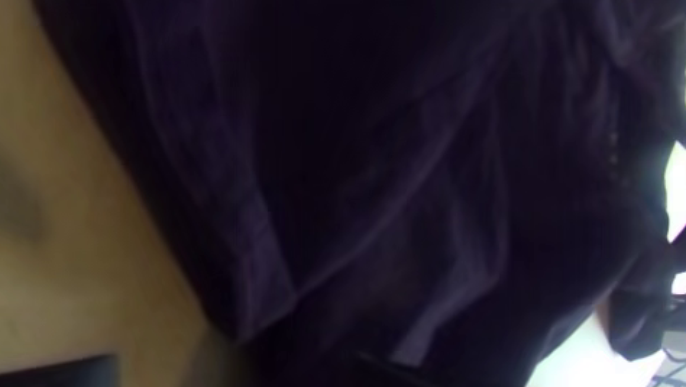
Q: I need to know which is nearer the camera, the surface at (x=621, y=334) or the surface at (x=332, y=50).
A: The surface at (x=332, y=50)
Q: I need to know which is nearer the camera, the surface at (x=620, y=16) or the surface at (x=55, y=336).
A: The surface at (x=55, y=336)
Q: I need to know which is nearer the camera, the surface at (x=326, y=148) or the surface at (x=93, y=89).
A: The surface at (x=93, y=89)
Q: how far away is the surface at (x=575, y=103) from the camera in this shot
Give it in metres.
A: 0.312m
